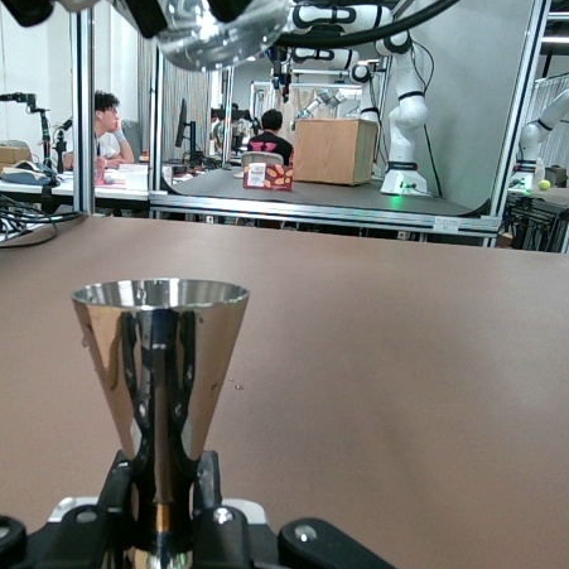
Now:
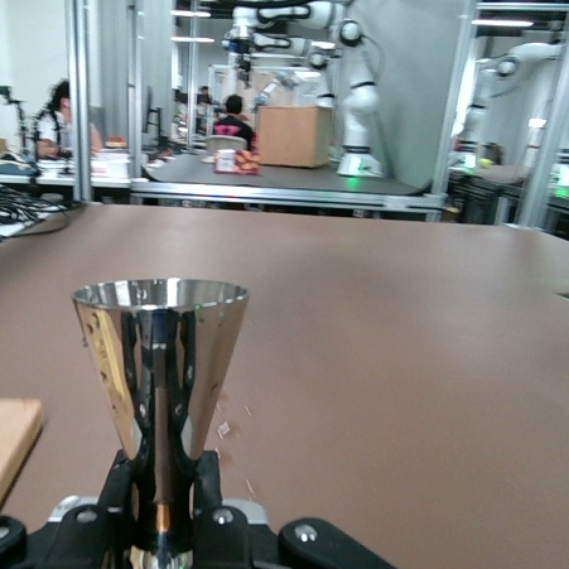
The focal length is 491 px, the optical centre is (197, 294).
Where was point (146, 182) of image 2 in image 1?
[166, 195]
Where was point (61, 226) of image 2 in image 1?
[46, 238]
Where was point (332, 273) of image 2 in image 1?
[364, 310]
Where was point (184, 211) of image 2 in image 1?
[201, 226]
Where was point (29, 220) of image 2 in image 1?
[14, 231]
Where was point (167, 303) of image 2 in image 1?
moved
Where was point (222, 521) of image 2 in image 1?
on the gripper
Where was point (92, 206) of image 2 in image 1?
[92, 218]
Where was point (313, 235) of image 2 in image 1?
[344, 259]
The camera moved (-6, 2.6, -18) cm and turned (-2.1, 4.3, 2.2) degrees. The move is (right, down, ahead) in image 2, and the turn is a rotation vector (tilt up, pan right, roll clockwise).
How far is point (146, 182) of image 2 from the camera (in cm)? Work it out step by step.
In image 1: (166, 195)
Lens distortion: small
With the camera's turn undone = (166, 195) rotated by (2.1, -4.3, -2.2) degrees = (124, 177)
Disparity in x = 124 - 146 = -22 px
Pixels from centre = 124 - 197 = -73 px
Depth = (focal length × move right - pixels from centre × move ahead) / disparity = (491 × (-6) - (-73) × (-18)) / (-22) = (-2946 - 1314) / (-22) = -4260 / (-22) = 193.6 cm
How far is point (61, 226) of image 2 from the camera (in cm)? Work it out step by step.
In image 1: (46, 238)
Lens distortion: small
With the camera's turn undone = (46, 238) rotated by (2.1, -4.3, -2.2) degrees = (1, 225)
Disparity in x = 1 - 61 = -60 px
Pixels from centre = 1 - 197 = -196 px
Depth = (focal length × move right - pixels from centre × move ahead) / disparity = (491 × (-6) - (-196) × (-18)) / (-60) = (-2946 - 3528) / (-60) = -6474 / (-60) = 107.9 cm
